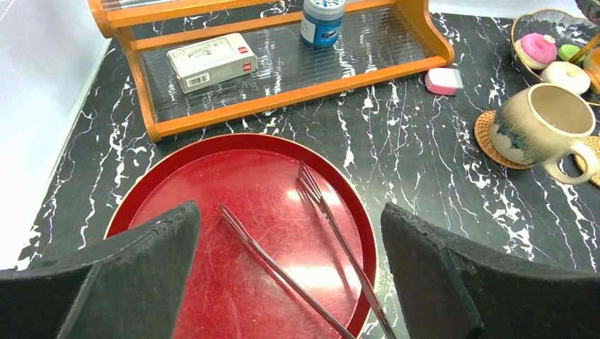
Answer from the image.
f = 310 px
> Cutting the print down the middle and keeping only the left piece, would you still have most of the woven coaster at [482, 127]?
No
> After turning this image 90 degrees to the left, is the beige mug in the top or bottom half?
Top
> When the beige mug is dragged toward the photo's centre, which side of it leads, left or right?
Left
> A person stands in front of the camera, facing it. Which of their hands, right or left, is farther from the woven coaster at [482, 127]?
Right
